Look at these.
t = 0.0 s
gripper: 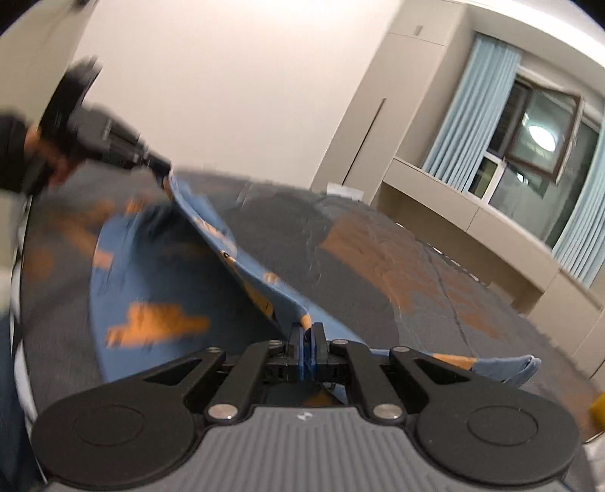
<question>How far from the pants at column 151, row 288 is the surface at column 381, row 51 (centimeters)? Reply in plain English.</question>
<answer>approx 239.6 centimeters</answer>
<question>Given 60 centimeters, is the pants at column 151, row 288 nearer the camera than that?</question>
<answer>Yes.</answer>
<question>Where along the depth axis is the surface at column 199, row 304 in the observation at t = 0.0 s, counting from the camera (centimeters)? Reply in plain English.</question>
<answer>The camera is 26.6 centimeters from the surface at column 199, row 304 in the observation at t = 0.0 s.</answer>
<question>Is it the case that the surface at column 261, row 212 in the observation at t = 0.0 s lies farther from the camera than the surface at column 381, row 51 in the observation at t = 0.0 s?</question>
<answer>No.</answer>
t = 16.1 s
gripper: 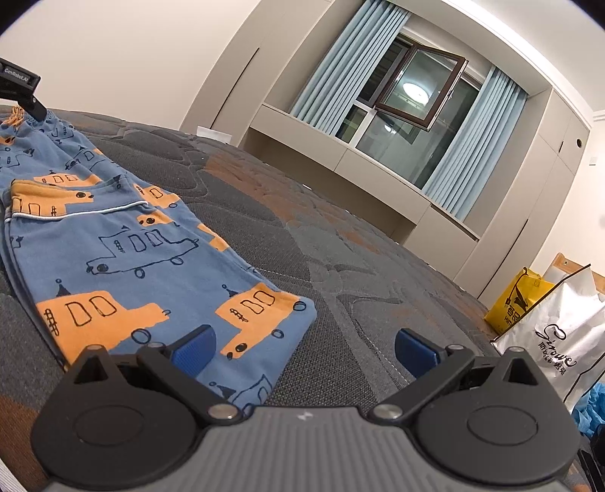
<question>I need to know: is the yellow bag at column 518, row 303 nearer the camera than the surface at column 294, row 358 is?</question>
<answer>No.</answer>
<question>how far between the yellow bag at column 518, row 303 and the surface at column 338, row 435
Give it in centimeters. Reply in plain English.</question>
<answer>Around 93.6 centimeters.</answer>
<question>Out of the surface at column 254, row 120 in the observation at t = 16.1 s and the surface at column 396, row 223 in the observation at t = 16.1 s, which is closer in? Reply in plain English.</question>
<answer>I'd say the surface at column 254, row 120 in the observation at t = 16.1 s.</answer>
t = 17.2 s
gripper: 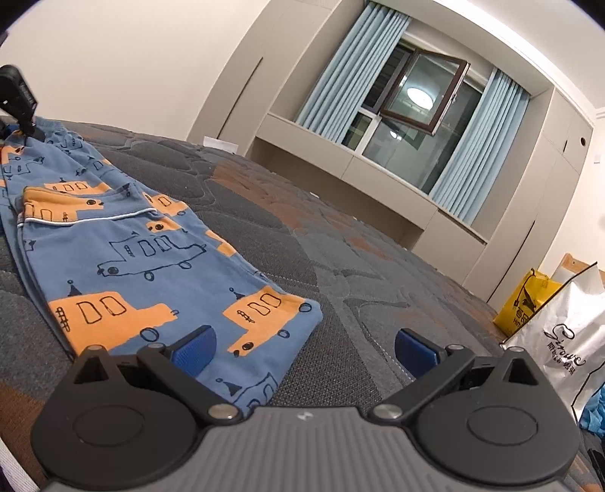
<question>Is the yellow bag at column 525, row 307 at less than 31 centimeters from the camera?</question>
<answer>No.</answer>
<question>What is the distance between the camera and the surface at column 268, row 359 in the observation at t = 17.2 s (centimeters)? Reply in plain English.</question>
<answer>Maybe 15.3 centimeters.</answer>
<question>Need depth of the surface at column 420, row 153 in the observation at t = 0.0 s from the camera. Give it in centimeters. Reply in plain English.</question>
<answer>The camera is 204.3 centimeters from the surface at column 420, row 153 in the observation at t = 0.0 s.</answer>
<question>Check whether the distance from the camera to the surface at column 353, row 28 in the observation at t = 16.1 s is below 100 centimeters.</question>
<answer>No.</answer>
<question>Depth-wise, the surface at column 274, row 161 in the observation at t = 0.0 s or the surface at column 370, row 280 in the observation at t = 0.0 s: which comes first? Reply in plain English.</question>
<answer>The surface at column 370, row 280 in the observation at t = 0.0 s is the nearer one.</answer>
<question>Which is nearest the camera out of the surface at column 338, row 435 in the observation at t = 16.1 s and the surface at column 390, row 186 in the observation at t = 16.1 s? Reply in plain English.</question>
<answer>The closer one is the surface at column 338, row 435 in the observation at t = 16.1 s.</answer>
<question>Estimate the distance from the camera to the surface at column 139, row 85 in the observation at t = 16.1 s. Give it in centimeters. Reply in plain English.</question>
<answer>Roughly 122.9 centimeters.</answer>
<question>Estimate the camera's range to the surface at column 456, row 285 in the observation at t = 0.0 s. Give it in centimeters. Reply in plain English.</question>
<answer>Maybe 86.0 centimeters.</answer>
